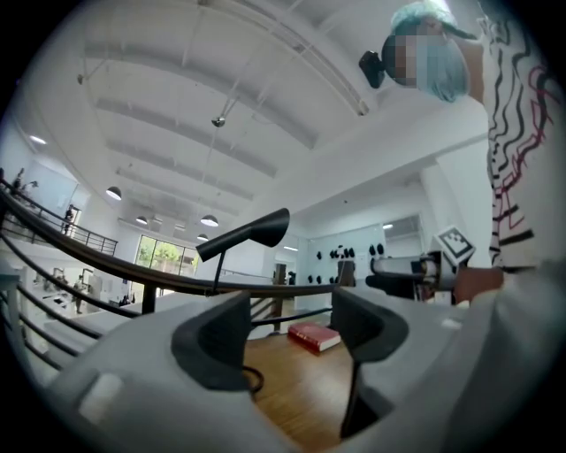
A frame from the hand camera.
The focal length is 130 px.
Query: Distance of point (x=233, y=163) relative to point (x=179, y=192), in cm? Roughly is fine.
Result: 313 cm
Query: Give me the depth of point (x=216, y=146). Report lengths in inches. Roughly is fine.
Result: 114 in
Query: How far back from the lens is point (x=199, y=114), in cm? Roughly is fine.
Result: 211 cm
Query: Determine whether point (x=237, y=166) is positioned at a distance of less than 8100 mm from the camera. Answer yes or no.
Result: yes
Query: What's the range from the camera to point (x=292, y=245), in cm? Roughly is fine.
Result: 497 cm
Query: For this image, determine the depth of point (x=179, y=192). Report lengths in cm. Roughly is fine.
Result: 451 cm
